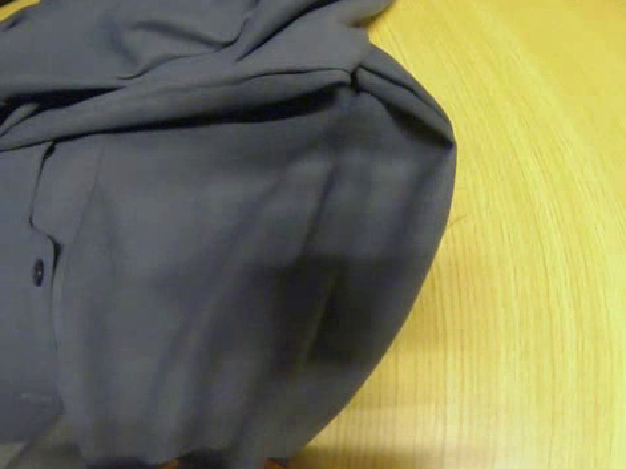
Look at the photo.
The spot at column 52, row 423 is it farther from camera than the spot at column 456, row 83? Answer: No
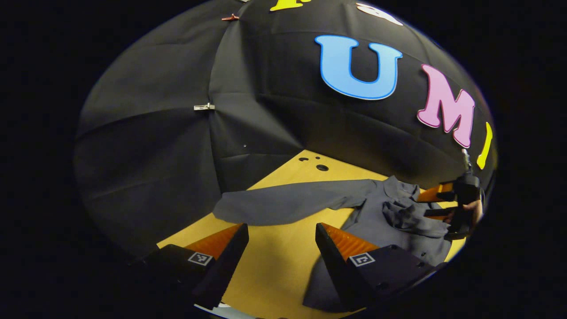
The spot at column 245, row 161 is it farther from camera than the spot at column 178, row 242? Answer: Yes
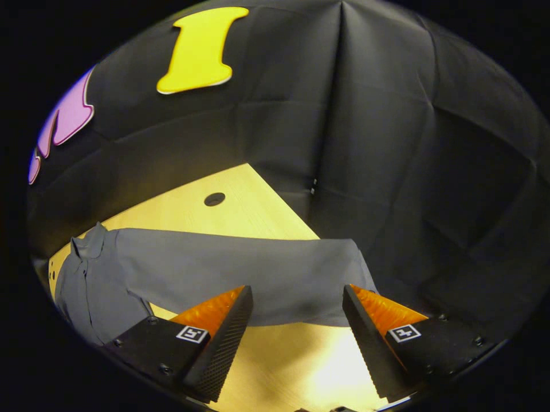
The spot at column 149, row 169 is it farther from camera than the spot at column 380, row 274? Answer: No
